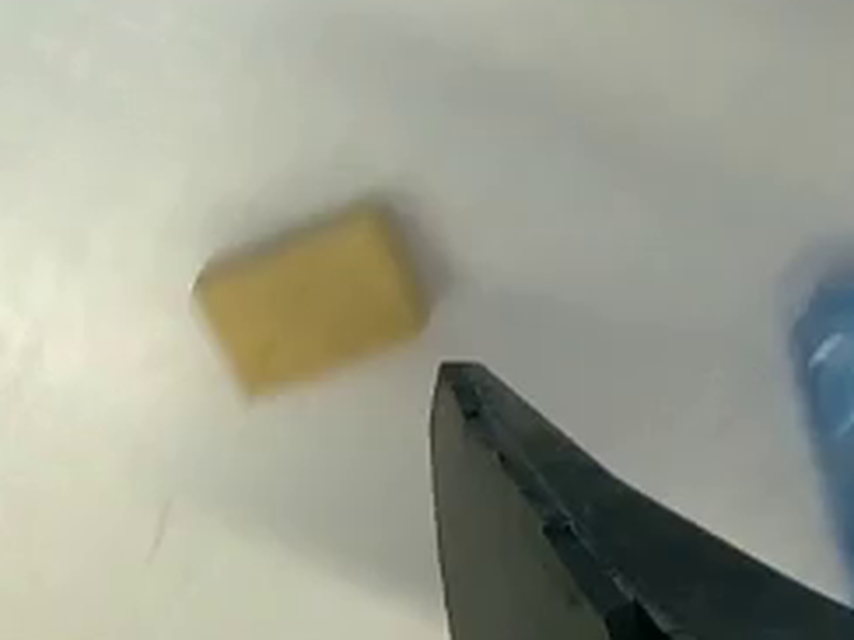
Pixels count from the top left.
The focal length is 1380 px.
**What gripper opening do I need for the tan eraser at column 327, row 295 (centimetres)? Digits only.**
2.3

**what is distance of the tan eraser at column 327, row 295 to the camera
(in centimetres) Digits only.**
21.9

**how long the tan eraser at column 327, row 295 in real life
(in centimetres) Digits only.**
3.3

